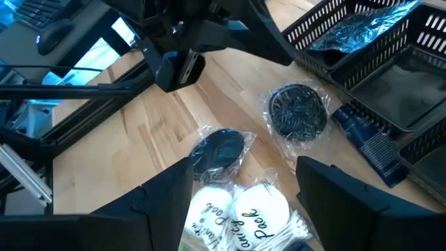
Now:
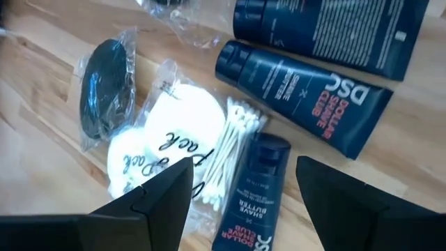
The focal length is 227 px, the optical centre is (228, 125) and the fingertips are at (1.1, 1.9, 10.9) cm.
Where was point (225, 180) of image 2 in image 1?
out of view
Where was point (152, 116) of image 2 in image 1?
[246, 193]
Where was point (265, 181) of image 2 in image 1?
out of view
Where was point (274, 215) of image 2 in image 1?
out of view
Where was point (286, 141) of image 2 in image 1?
out of view
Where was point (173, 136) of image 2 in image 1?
[255, 212]
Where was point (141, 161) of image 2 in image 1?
[219, 213]
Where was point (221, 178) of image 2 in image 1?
out of view
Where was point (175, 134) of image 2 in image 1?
[257, 212]
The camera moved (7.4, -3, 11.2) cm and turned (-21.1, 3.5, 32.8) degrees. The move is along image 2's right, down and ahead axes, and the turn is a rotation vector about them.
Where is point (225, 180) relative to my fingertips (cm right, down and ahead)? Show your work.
Same point in image 1: out of view, so can't triangulate
Estimated depth ≈ 16.0 cm
Right of the camera = (x - centre x) × depth / focal length = (225 - 228) × 16.0 / 227 = -0.2 cm
Down from the camera = (y - centre y) × depth / focal length = (180 - 125) × 16.0 / 227 = 3.9 cm
From the fingertips = (right, down, depth) - fingertips = (-0.2, 3.9, 16.0) - (1.1, 1.9, 10.9) = (-1.3, 2.0, 5.1) cm
Between the fingers? no
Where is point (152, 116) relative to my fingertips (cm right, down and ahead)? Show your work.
Same point in image 1: (246, 193)
Lens distortion: small
Without the rotation = (246, 193) rotated by (21.1, -3.5, -32.8) degrees = (242, 96)
Shift in x = 242 - 152 = 90 px
Pixels from centre = 242 - 228 = 14 px
Depth = (focal length × move right - pixels from centre × move ahead) / shift = (227 × 7.4 - 14 × 11.2) / 90 = (1679.8 - 156.8) / 90 = 1523 / 90 = 16.9 cm
Right of the camera = (x - centre x) × depth / focal length = (152 - 228) × 16.9 / 227 = -5.7 cm
Down from the camera = (y - centre y) × depth / focal length = (116 - 125) × 16.9 / 227 = -0.7 cm
From the fingertips = (right, down, depth) - fingertips = (-5.7, -0.7, 16.9) - (1.1, 1.9, 10.9) = (-6.8, -2.6, 6.0) cm
Between the fingers? no
